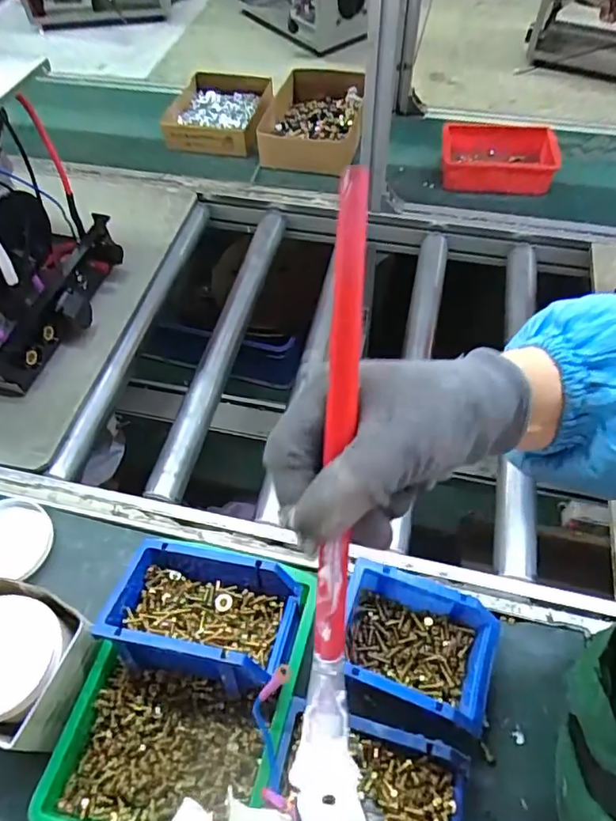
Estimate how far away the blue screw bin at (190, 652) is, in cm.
49.2
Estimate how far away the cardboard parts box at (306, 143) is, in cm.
107.2
